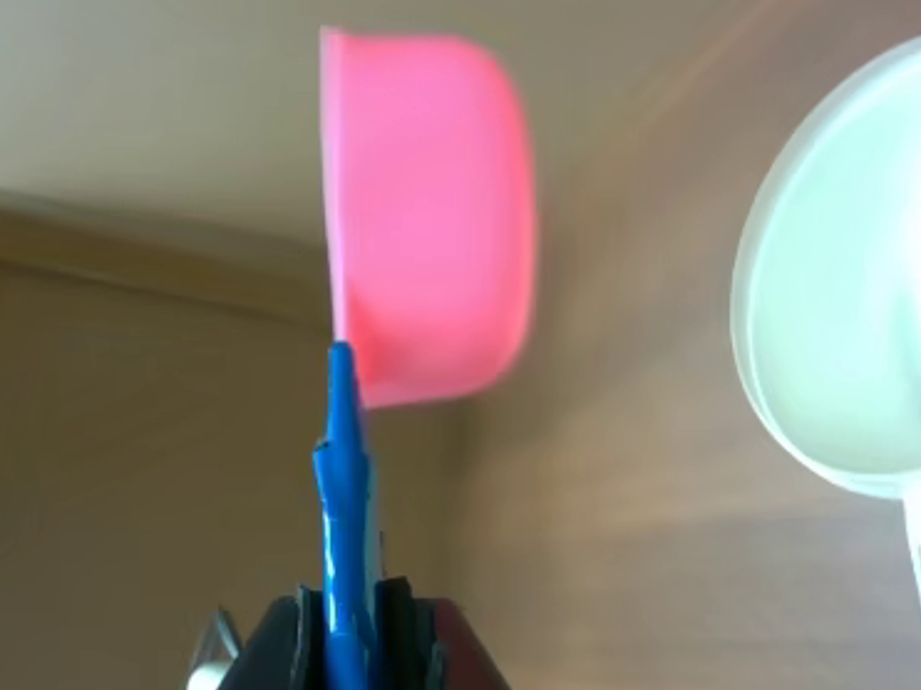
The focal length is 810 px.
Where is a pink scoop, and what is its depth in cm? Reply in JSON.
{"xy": [423, 130], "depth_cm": 13.4}
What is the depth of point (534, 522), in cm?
79.1
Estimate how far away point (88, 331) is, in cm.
101.0
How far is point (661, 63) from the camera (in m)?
0.676
